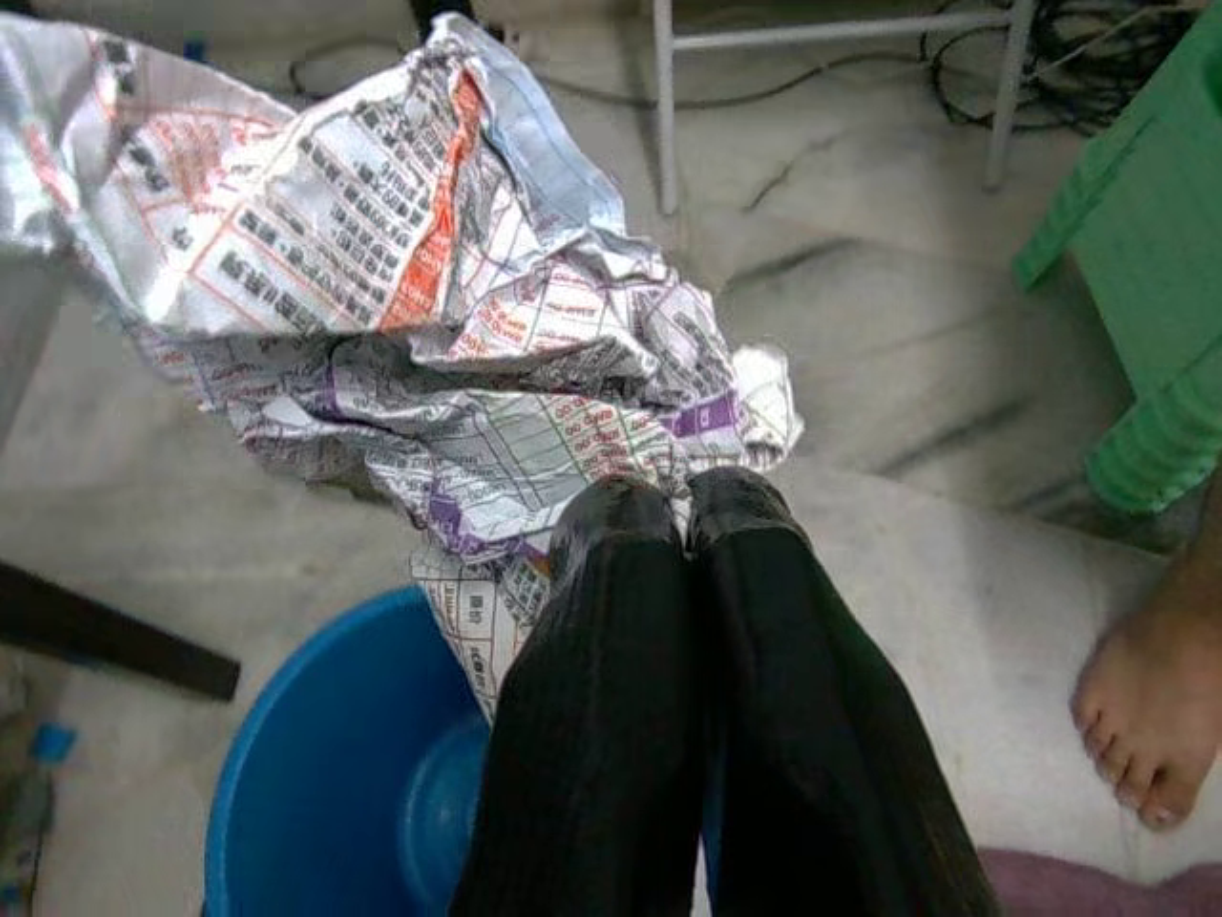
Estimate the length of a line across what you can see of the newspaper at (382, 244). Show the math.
True size ≈ 7.0 cm
Edge pixels: (221, 413), (537, 84)
Size in the image = √((537 − 221)² + (413 − 84)²) = 456 px
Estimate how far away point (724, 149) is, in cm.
99.2
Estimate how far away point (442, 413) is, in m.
0.106
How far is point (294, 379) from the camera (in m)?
0.098
